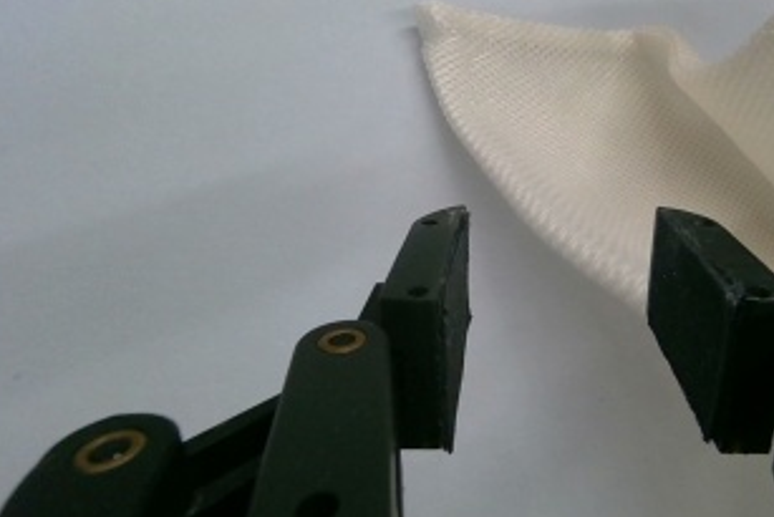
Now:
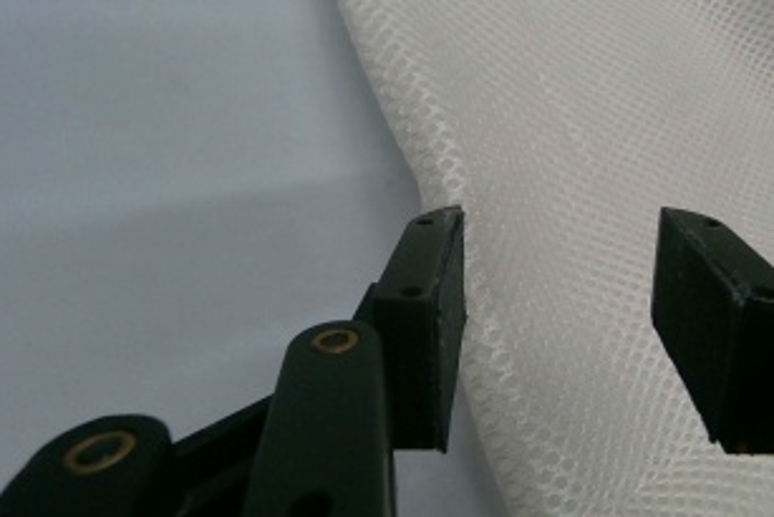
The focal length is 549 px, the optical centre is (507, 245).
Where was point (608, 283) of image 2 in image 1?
hidden
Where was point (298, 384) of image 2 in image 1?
on the gripper
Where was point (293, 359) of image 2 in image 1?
on the gripper
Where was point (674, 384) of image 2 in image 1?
hidden
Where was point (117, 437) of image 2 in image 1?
on the gripper
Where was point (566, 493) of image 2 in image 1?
out of view
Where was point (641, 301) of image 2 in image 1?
hidden
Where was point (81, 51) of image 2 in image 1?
out of view
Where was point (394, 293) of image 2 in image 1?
on the gripper
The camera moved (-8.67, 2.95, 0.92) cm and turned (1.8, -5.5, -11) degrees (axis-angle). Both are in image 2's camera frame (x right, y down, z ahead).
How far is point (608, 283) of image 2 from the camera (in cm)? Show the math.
In image 1: hidden, so can't triangulate
Estimated depth ≈ 17.4 cm
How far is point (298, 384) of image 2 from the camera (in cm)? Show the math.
In image 1: it moves with the camera, so can't triangulate
Estimated depth ≈ 6.4 cm
